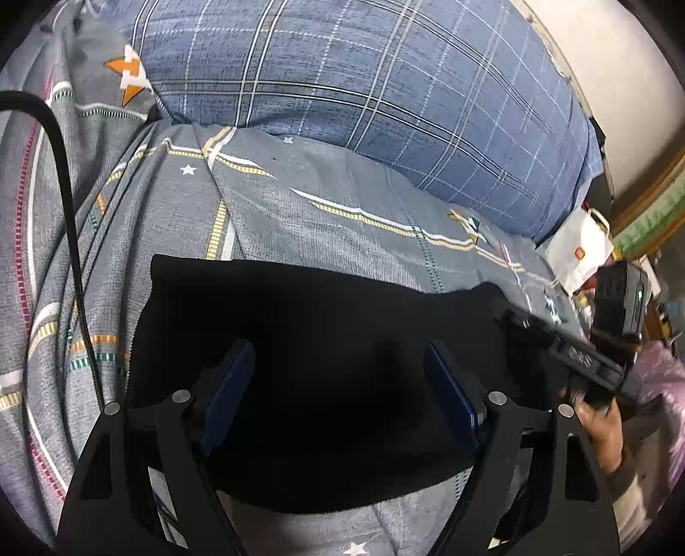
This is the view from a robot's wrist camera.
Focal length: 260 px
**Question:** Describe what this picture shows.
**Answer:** A gripper is held over a black piece of fabric on a bed with a patterned sheet, with a plaid pillow behind it and a person's hand holding a black device at the right.

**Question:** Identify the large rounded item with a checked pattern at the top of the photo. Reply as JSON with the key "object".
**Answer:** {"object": "pillow"}

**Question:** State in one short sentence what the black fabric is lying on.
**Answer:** The black fabric is lying on the grey patterned bedsheet.

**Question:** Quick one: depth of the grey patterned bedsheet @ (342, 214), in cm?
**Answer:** 24.2 centimeters.

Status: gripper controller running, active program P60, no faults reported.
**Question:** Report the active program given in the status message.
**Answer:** Program P60

